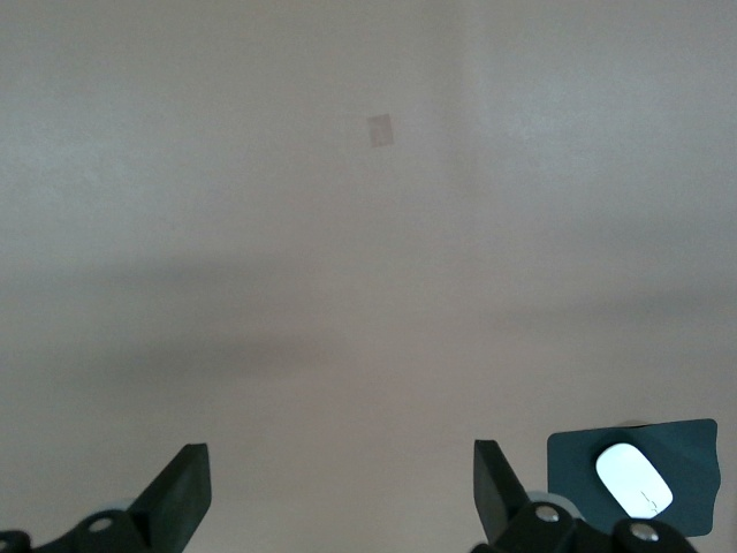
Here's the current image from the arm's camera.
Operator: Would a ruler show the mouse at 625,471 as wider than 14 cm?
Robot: no
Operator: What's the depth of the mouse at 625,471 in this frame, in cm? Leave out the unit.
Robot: 51.6
